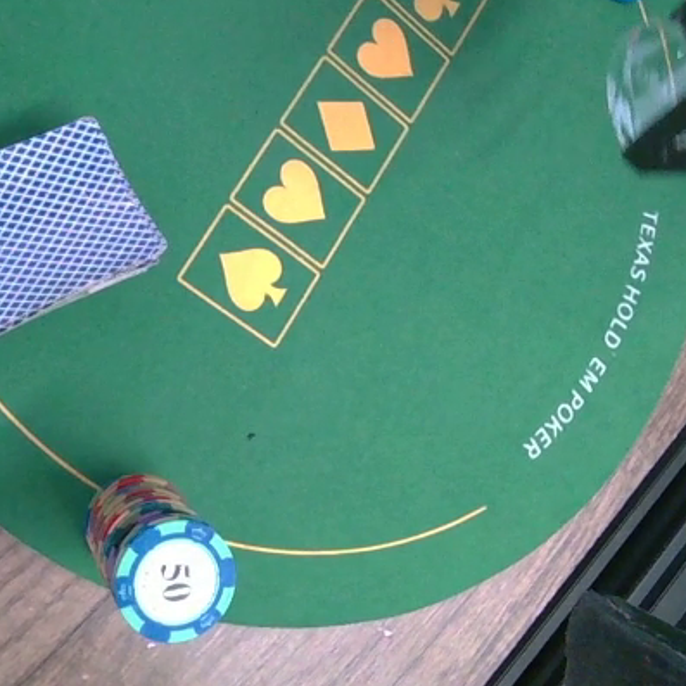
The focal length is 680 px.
Compare the blue disc at (x=175, y=571) with the blue-and-white diamond-backed card: which one is closer to the camera?

the blue disc

Teleop here, how wide is the blue disc at (x=175, y=571) so I can set the jaws?

around 3.9 cm

